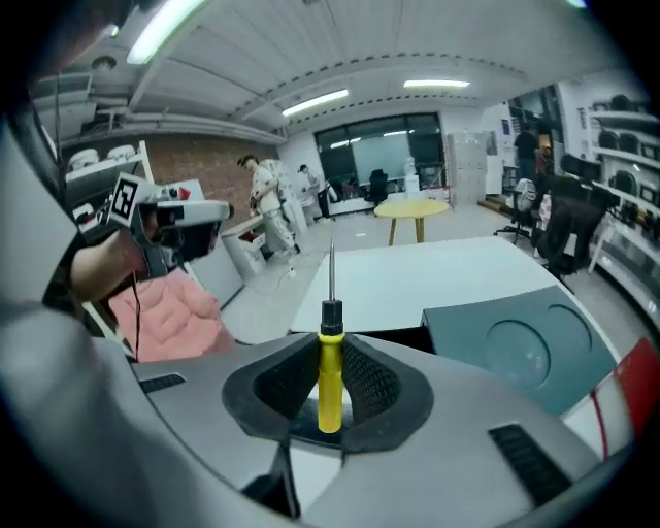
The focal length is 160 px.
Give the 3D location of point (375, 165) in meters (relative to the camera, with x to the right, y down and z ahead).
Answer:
(1.289, -2.665, 3.985)

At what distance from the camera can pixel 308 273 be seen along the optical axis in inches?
79.41

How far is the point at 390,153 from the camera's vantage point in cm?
373.4

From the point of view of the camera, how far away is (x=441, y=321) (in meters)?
0.15

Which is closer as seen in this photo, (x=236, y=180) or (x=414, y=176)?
(x=236, y=180)

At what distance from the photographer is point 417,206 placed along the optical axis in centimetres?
113.4

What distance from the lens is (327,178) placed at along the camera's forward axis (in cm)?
447.4

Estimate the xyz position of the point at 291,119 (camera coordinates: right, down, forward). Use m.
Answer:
(-1.032, -3.670, 3.228)

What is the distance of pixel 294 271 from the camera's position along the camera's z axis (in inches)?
81.20

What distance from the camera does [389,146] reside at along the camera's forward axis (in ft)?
12.00

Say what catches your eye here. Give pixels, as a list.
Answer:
- screwdriver (328, 376)

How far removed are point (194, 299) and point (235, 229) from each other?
175.7 centimetres

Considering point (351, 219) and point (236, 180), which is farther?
point (351, 219)

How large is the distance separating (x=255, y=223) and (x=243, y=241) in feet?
1.39

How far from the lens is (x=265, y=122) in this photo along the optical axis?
2.90m

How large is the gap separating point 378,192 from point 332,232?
1671 millimetres

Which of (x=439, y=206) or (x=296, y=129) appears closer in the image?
(x=439, y=206)

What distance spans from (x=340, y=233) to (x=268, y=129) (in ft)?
11.64
